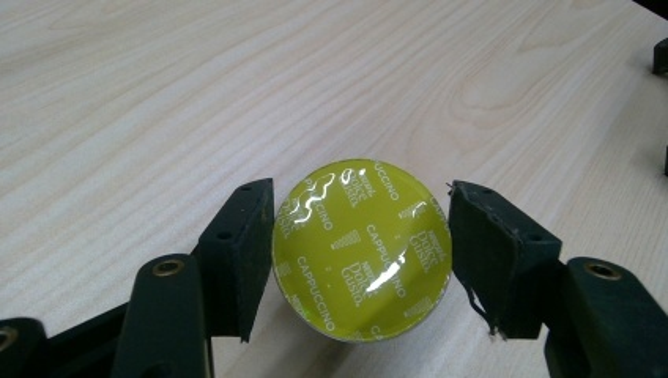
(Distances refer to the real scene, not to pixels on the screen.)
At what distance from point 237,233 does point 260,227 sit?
0.014m

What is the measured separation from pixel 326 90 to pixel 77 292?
136 millimetres

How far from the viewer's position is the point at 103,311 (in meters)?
0.115

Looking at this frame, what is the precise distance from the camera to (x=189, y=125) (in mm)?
156

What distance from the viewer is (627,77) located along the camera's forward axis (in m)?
0.227

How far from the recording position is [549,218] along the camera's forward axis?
6.39 inches

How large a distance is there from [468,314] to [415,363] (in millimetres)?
30

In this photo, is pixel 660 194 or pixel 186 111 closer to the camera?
pixel 186 111

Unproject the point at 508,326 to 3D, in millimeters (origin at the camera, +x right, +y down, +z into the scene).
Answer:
(39, 31, 75)

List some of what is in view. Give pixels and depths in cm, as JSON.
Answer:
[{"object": "table", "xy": [158, 95], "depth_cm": 16.1}, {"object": "yellow pod", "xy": [363, 249], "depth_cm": 9.3}]

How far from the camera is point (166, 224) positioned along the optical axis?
13.3 cm

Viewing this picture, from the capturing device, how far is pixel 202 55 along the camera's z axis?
0.580ft

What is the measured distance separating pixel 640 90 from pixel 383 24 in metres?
0.175

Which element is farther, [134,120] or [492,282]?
[134,120]

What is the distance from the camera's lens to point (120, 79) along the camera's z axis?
0.162 m

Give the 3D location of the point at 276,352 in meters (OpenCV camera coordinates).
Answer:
(-0.020, 0.056, 0.118)

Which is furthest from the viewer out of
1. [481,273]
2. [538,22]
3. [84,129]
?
[538,22]

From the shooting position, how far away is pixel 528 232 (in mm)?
73
